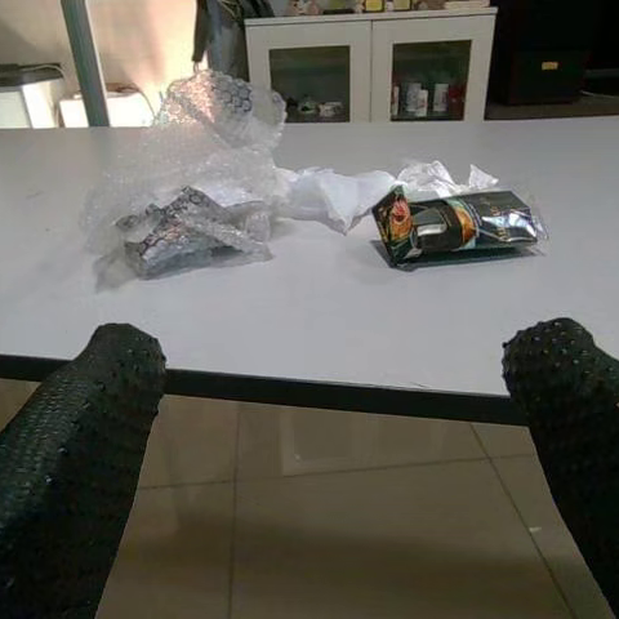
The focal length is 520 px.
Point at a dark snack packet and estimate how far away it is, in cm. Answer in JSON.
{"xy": [457, 225], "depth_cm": 31.1}
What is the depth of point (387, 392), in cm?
21.7
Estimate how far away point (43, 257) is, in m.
0.352
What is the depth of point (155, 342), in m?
0.097
